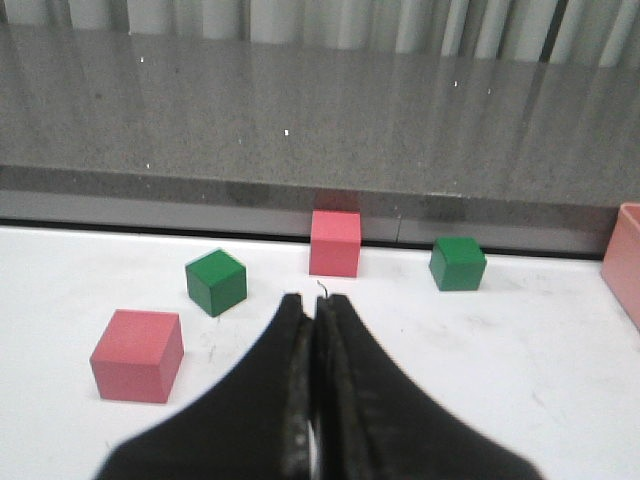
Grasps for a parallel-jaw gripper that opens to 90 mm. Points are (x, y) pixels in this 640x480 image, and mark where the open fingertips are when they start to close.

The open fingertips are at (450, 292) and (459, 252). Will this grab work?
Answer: No

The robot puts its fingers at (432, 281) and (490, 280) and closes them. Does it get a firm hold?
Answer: Yes

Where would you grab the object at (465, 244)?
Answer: [[420, 264], [492, 275]]

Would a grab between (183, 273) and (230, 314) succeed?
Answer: Yes

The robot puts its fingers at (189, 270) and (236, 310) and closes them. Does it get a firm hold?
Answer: Yes

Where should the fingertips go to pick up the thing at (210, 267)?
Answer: [[181, 279], [250, 298]]

